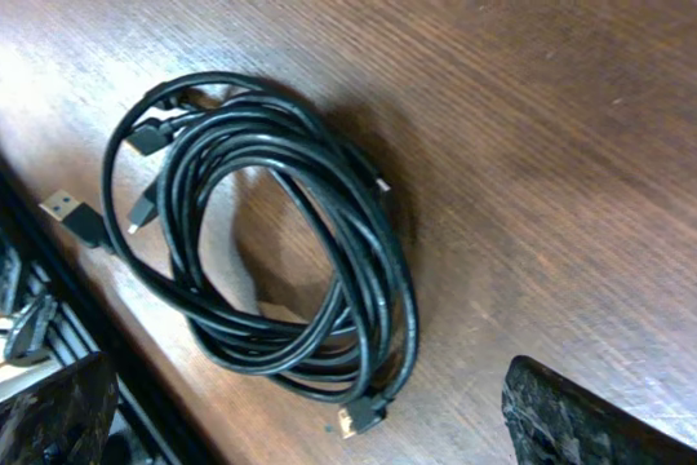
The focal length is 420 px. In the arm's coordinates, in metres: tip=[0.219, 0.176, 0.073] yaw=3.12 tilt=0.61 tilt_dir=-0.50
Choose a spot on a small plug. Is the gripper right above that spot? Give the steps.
Small plug: pixel (362, 413)
Spot straight below the gripper: (411, 301)
Offset right in the picture ≈ -0.023 m
Offset up in the picture ≈ -0.059 m
Picture right, in the arm's axes = (cos(yaw), sin(yaw)) = (cos(3.12), sin(3.12)) = (-1.000, 0.022)
Picture up, in the arm's axes = (-sin(yaw), cos(yaw)) = (-0.022, -1.000)
Move = offset right × picture right + offset up × picture up = -0.023 × (-1.000, 0.022) + (-0.059) × (-0.022, -1.000) = (0.024, 0.058) m
Goal = tip + move = (0.219, 0.176) + (0.024, 0.058) = (0.243, 0.234) m
Length of the move = √(0.024² + 0.058²) = 0.063 m
Lined up (within 0.02 m)? 0.063 ≥ 0.02, so no
